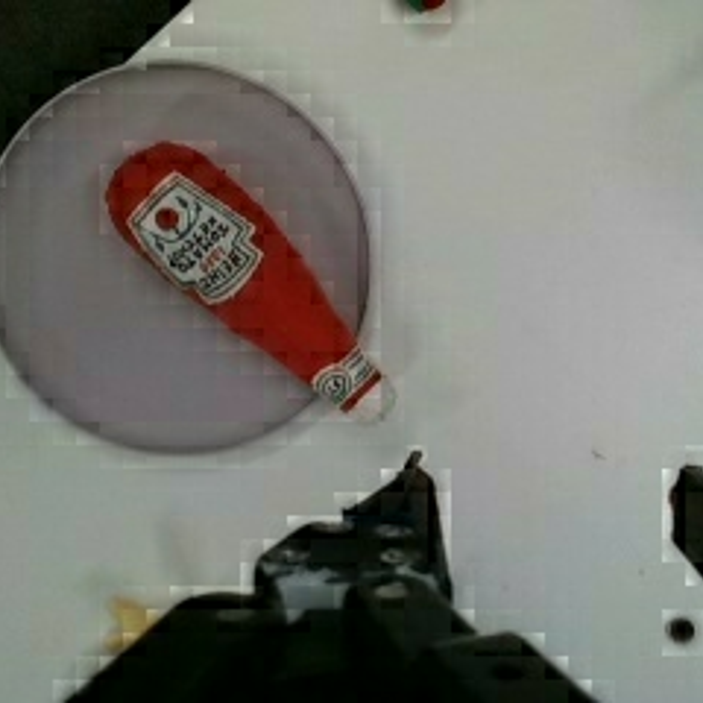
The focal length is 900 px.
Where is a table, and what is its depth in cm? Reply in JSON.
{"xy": [628, 294], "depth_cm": 58.2}
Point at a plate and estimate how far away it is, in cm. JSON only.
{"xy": [68, 320], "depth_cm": 55.9}
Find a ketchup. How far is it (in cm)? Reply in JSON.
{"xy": [238, 270], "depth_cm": 52.9}
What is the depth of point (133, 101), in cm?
55.1
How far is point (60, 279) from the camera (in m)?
0.55
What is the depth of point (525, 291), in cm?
57.7
